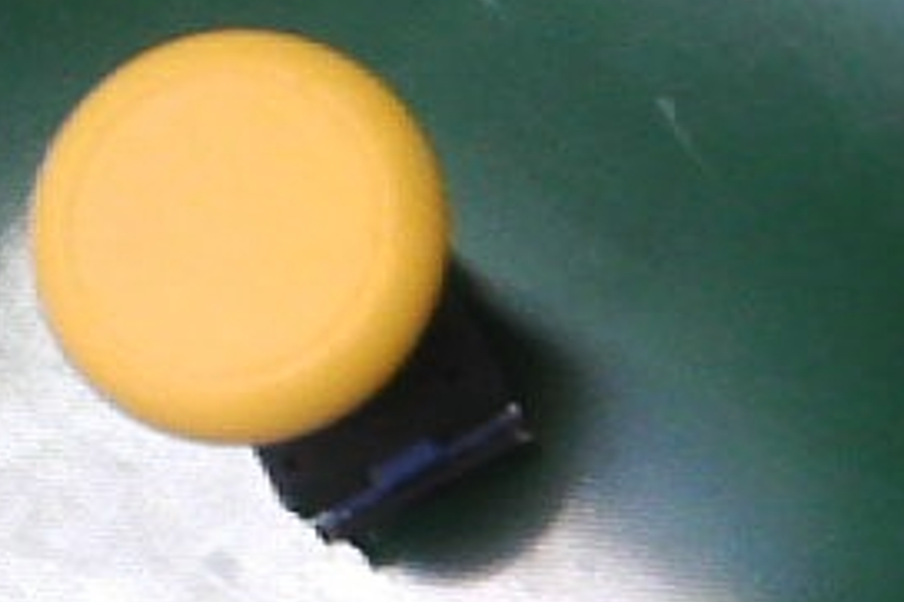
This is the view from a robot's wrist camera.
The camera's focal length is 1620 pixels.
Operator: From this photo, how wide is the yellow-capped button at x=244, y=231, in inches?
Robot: About 1.5in
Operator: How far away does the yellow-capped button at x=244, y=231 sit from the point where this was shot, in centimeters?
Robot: About 15.0cm
